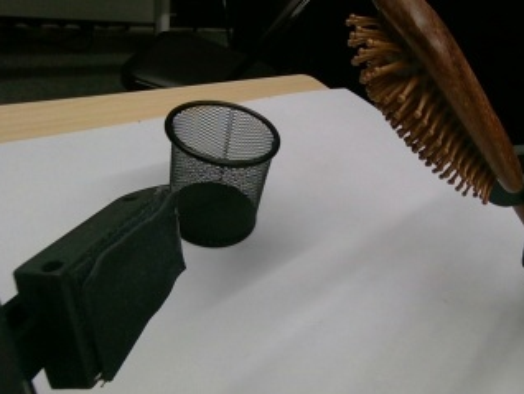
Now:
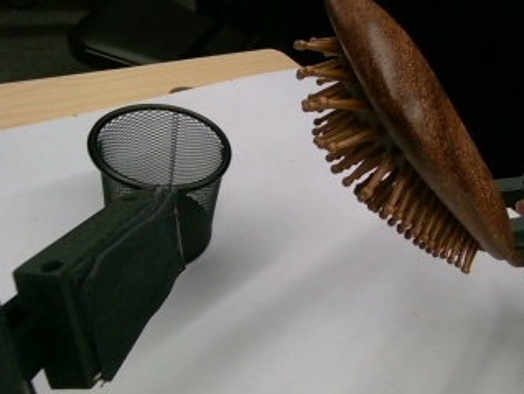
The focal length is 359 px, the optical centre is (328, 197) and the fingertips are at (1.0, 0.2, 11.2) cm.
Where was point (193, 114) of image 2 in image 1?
[247, 110]
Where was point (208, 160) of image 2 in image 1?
[258, 147]
